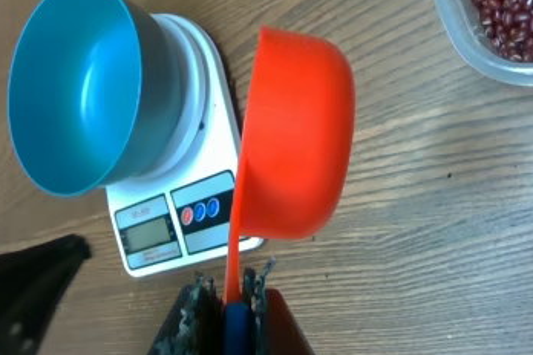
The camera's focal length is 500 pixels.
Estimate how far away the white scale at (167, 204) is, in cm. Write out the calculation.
Actual span ≈ 21.5 cm
Edges: (159, 271), (191, 22)
Span in the image = sqrt((191 - 159)^2 + (271 - 22)^2) = 251 px
Distance = focal length * actual span / span in the image = 500 * 21.5 / 251 = 42.8 cm
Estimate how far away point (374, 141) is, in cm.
34.4
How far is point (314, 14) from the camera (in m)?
0.378
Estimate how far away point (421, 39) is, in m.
0.330
